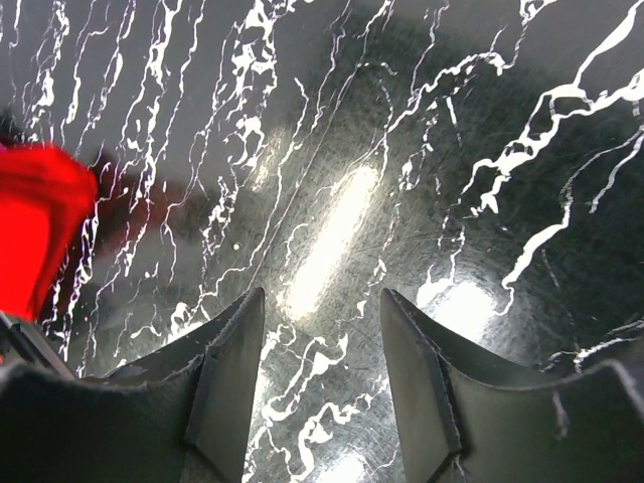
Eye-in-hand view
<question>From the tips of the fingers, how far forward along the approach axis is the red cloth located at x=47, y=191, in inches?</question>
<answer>9.1 inches</answer>
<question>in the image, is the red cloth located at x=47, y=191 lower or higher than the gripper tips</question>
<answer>higher</answer>
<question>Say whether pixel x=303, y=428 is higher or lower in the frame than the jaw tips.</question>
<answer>lower</answer>
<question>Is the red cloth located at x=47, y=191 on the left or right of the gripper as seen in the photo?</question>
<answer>left</answer>
